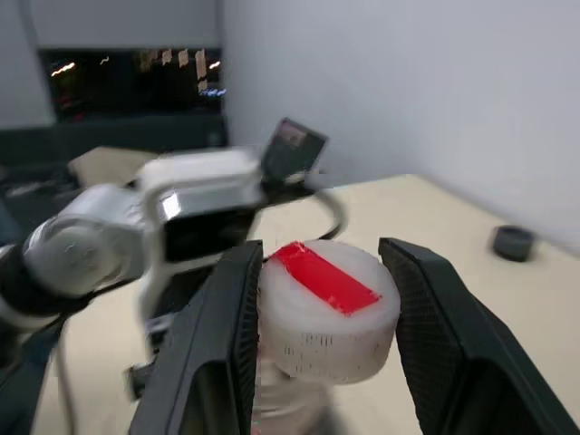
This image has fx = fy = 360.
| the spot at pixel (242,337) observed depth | 64 mm |
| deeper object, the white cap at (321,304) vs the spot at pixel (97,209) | the spot at pixel (97,209) |
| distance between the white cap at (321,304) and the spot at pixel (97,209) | 197 mm |
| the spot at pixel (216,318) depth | 66 mm |
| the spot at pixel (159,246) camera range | 142 mm |
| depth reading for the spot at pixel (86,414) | 330 mm |
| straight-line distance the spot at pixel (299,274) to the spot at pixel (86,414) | 354 mm |
